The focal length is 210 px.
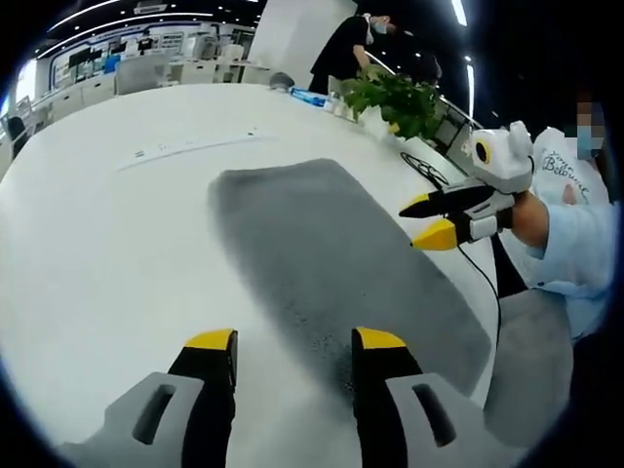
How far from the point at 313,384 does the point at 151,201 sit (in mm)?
229

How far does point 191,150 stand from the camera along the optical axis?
0.254 metres

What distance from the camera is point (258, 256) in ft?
0.578

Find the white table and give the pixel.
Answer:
(97, 234)

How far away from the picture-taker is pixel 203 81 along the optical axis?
5.505 feet

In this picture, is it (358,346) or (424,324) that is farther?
(424,324)

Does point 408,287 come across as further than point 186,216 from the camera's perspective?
Yes

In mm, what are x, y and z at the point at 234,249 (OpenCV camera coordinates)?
(-63, 10, 174)

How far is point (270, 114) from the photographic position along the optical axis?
0.460m

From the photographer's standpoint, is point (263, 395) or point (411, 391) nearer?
point (411, 391)

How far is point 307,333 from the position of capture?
5.70 inches

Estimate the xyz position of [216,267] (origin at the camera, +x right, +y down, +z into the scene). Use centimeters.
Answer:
(-7.3, 2.4, 15.7)

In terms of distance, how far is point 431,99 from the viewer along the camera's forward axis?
0.500 m

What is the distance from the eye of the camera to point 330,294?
0.565 ft

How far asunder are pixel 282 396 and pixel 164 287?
0.117m

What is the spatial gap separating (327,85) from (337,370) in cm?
173.3

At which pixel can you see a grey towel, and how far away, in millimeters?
[331, 253], 201 millimeters

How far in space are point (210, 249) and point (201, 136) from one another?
24.4cm

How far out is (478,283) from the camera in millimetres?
290
